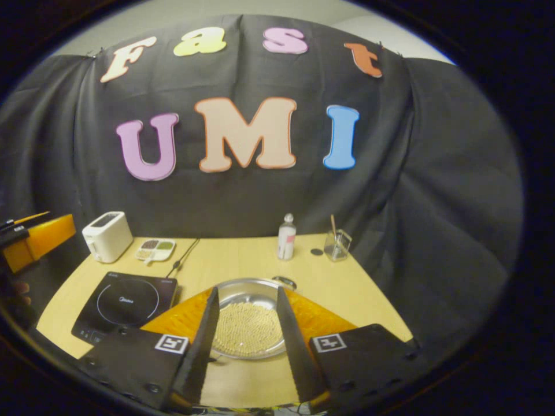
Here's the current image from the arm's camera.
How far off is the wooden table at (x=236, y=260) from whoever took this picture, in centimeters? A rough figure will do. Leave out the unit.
67
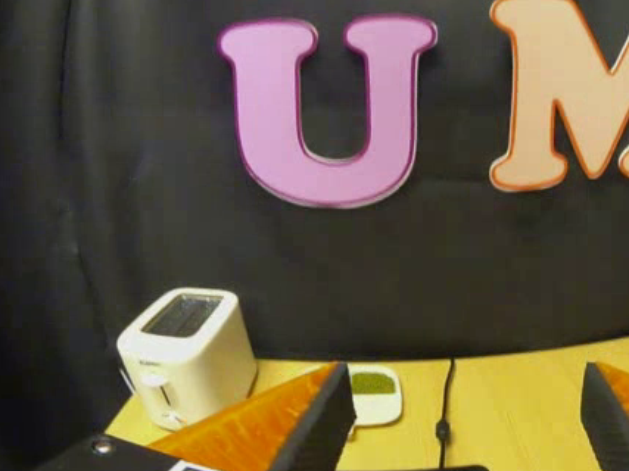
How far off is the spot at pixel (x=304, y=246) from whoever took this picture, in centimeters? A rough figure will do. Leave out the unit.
70
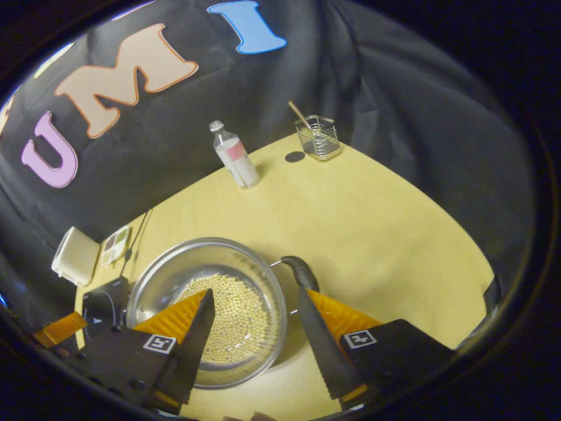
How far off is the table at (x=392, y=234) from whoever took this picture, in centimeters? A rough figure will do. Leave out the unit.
26
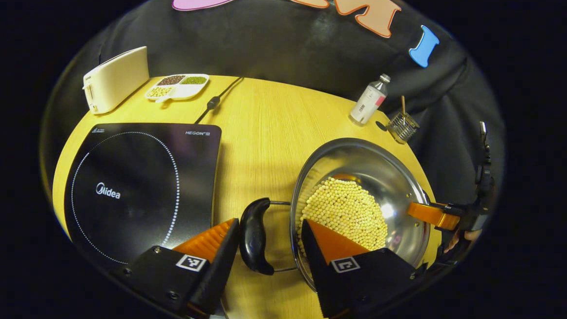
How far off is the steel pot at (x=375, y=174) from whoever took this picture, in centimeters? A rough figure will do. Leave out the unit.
23
